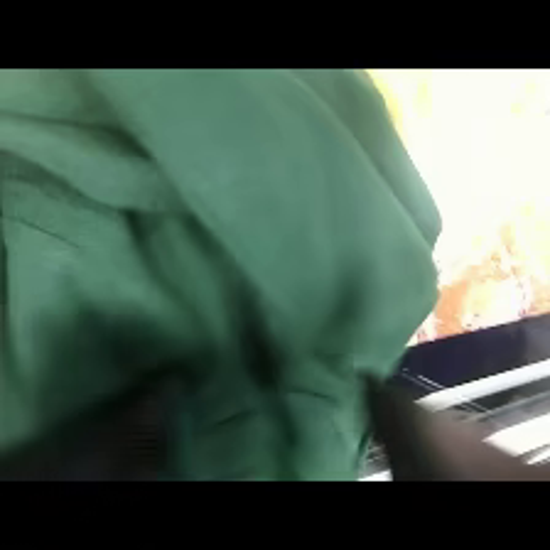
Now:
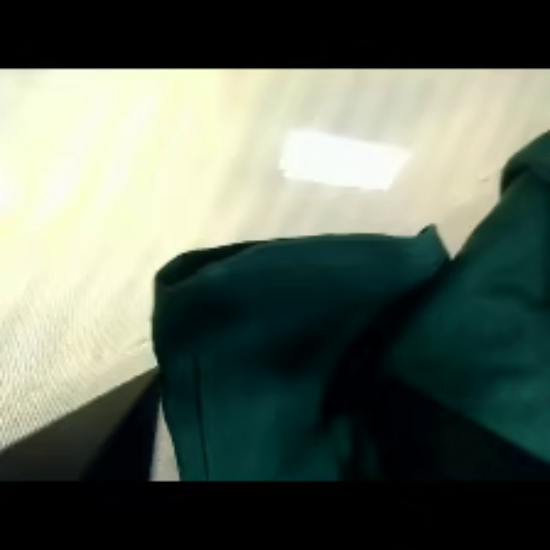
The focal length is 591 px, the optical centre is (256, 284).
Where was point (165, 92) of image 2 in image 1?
out of view
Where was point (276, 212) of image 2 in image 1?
out of view
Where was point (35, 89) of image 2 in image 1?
out of view
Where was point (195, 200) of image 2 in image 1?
out of view
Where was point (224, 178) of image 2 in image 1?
out of view
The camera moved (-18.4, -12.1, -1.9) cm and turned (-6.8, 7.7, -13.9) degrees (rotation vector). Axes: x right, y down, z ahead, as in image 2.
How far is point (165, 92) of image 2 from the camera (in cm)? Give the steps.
In image 1: out of view, so can't triangulate
Estimated depth ≈ 13.6 cm
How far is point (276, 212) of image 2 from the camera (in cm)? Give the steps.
In image 1: out of view, so can't triangulate
Estimated depth ≈ 16.6 cm
